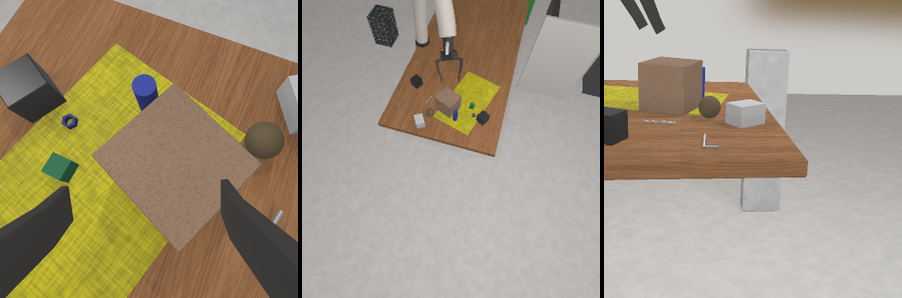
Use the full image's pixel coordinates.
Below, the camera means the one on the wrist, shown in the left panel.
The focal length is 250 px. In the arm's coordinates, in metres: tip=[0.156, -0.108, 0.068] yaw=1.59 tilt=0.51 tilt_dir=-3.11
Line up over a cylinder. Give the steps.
Cylinder: at (144, 90)
Where the gripper would land: (156, 202)
Error right in the image ≈ -0.012 m
Error up in the image ≈ 0.105 m
Image right, in the arm's axes = (cos(yaw), sin(yaw)) = (cos(1.59), sin(1.59)) = (-0.019, 1.000)
Image up, in the arm's axes = (-sin(yaw), cos(yaw)) = (-1.000, -0.019)
Move = error right × image right + error up × image up = -0.012 × (-0.019, 1.000) + 0.105 × (-1.000, -0.019) = (-0.105, -0.014) m
Goal = tip + move = (0.156, -0.108) + (-0.105, -0.014) = (0.051, -0.122) m
Length of the move = √((-0.105)² + (-0.014)²) = 0.106 m
Lined up already (within 0.02 m)? 0.106 ≥ 0.02, so no
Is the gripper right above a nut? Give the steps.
Nut: at (67, 118)
Where the gripper would land: (156, 202)
Error right in the image ≈ -0.116 m
Error up in the image ≈ 0.106 m
Image right, in the arm's axes = (cos(yaw), sin(yaw)) = (cos(1.59), sin(1.59)) = (-0.019, 1.000)
Image up, in the arm's axes = (-sin(yaw), cos(yaw)) = (-1.000, -0.019)
Move = error right × image right + error up × image up = -0.116 × (-0.019, 1.000) + 0.106 × (-1.000, -0.019) = (-0.104, -0.118) m
Goal = tip + move = (0.156, -0.108) + (-0.104, -0.118) = (0.052, -0.226) m
Length of the move = √((-0.104)² + (-0.118)²) = 0.157 m
Lined up (within 0.02 m)? 0.157 ≥ 0.02, so no
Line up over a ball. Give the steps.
Ball: at (264, 140)
Where the gripper would land: (156, 202)
Error right in the image ≈ 0.110 m
Error up in the image ≈ 0.061 m
Image right, in the arm's axes = (cos(yaw), sin(yaw)) = (cos(1.59), sin(1.59)) = (-0.019, 1.000)
Image up, in the arm's axes = (-sin(yaw), cos(yaw)) = (-1.000, -0.019)
Move = error right × image right + error up × image up = 0.110 × (-0.019, 1.000) + 0.061 × (-1.000, -0.019) = (-0.063, 0.109) m
Goal = tip + move = (0.156, -0.108) + (-0.063, 0.109) = (0.093, 0.001) m
Length of the move = √((-0.063)² + 0.109²) = 0.126 m
Lined up already (within 0.02 m)? 0.126 ≥ 0.02, so no
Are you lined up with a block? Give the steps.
Block: at (60, 167)
Where the gripper would land: (156, 202)
Error right in the image ≈ -0.110 m
Error up in the image ≈ 0.042 m
Image right, in the arm's axes = (cos(yaw), sin(yaw)) = (cos(1.59), sin(1.59)) = (-0.019, 1.000)
Image up, in the arm's axes = (-sin(yaw), cos(yaw)) = (-1.000, -0.019)
Move = error right × image right + error up × image up = -0.110 × (-0.019, 1.000) + 0.042 × (-1.000, -0.019) = (-0.040, -0.111) m
Goal = tip + move = (0.156, -0.108) + (-0.040, -0.111) = (0.116, -0.219) m
Length of the move = √((-0.040)² + (-0.111)²) = 0.118 m
Lined up (within 0.02 m)? 0.118 ≥ 0.02, so no
